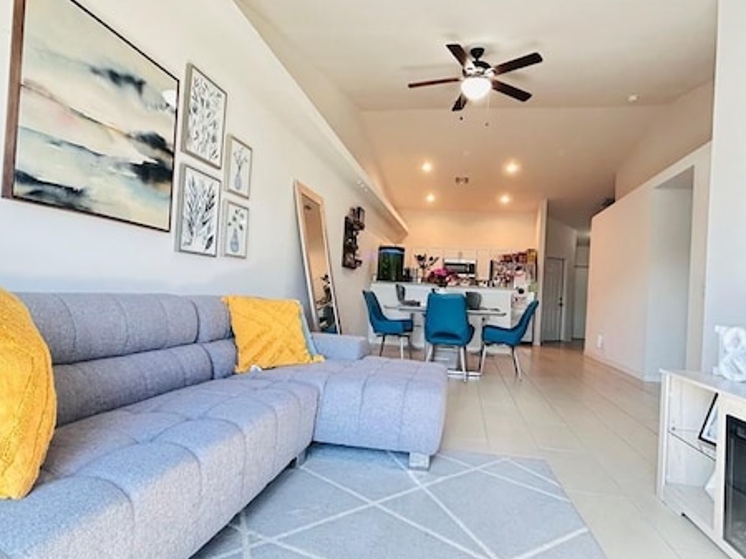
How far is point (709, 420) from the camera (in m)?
2.000
